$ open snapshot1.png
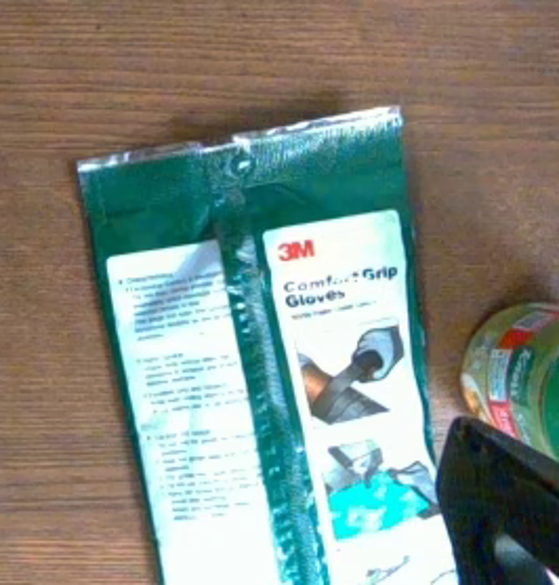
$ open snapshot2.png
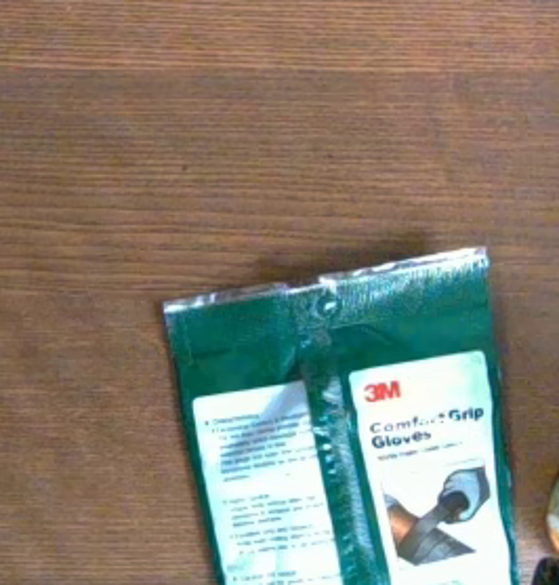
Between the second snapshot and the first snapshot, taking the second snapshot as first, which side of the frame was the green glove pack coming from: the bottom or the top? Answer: the bottom
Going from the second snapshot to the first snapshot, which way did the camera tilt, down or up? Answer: down
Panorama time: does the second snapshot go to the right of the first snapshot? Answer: no
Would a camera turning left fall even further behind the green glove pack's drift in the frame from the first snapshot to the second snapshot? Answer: yes
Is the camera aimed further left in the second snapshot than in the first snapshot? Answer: yes
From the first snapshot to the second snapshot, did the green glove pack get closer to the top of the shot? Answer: no
